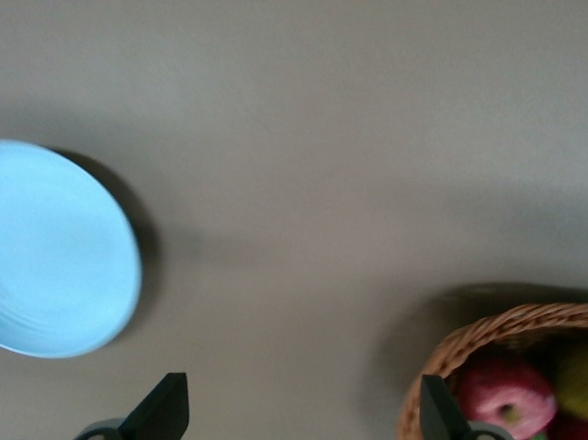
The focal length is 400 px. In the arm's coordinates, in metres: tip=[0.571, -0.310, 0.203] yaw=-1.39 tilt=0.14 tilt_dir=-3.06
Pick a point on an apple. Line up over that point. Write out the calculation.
Apple: pixel (506, 396)
Where the gripper would land: (320, 264)
Error right in the image ~ 0.142 m
Error up in the image ~ -0.083 m
Image right, in the arm's axes = (cos(yaw), sin(yaw)) = (cos(-1.39), sin(-1.39)) = (0.180, -0.984)
Image up, in the arm's axes = (-sin(yaw), cos(yaw)) = (0.984, 0.180)
Move = error right * image right + error up * image up = 0.142 * (0.180, -0.984) + (-0.083) * (0.984, 0.180) = (-0.056, -0.155) m
Target = tip + move = (0.571, -0.310) + (-0.056, -0.155) = (0.515, -0.465) m
Distance to move = sqrt((-0.056)**2 + (-0.155)**2) = 0.165 m
Already lined up (within 0.02 m)? 0.165 >= 0.02, so no
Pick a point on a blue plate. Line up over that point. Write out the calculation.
Blue plate: pixel (61, 255)
Where the gripper would land: (320, 264)
Error right in the image ~ -0.244 m
Error up in the image ~ 0.012 m
Image right, in the arm's axes = (cos(yaw), sin(yaw)) = (cos(-1.39), sin(-1.39)) = (0.180, -0.984)
Image up, in the arm's axes = (-sin(yaw), cos(yaw)) = (0.984, 0.180)
Move = error right * image right + error up * image up = -0.244 * (0.180, -0.984) + 0.012 * (0.984, 0.180) = (-0.032, 0.242) m
Target = tip + move = (0.571, -0.310) + (-0.032, 0.242) = (0.539, -0.068) m
Distance to move = sqrt((-0.032)**2 + 0.242**2) = 0.244 m
Already lined up (within 0.02 m)? 0.244 >= 0.02, so no
